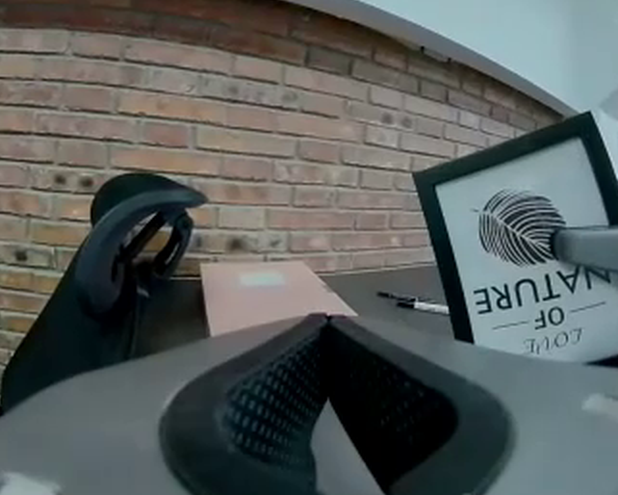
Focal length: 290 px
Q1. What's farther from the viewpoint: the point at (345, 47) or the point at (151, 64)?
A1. the point at (345, 47)

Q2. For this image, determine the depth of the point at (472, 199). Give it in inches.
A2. 8.2 in

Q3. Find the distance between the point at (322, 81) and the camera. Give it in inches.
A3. 24.4 in

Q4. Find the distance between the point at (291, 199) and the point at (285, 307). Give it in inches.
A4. 11.6 in

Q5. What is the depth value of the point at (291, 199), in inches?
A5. 27.1 in

